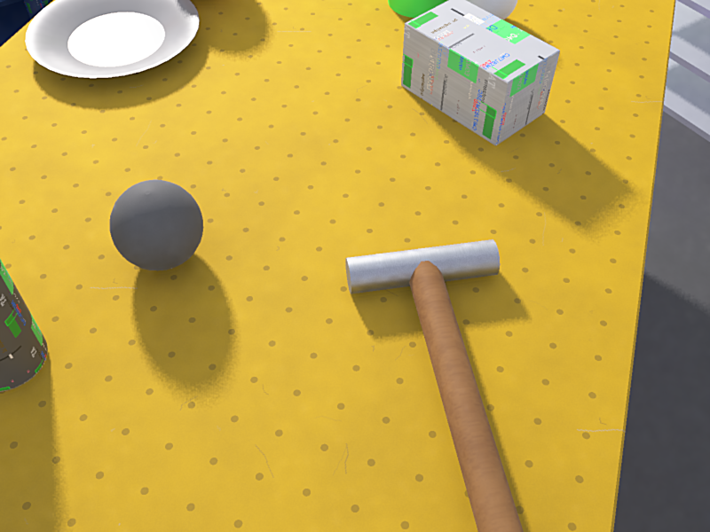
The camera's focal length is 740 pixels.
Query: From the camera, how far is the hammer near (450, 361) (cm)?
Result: 47.9
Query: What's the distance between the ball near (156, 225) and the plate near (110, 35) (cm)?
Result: 33.9
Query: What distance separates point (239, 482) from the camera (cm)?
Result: 45.2
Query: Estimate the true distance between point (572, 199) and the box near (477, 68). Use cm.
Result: 13.5
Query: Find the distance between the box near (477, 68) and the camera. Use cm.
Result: 61.8
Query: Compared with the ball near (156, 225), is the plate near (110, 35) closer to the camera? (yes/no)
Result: No
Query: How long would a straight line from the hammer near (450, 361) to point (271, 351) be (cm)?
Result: 12.5
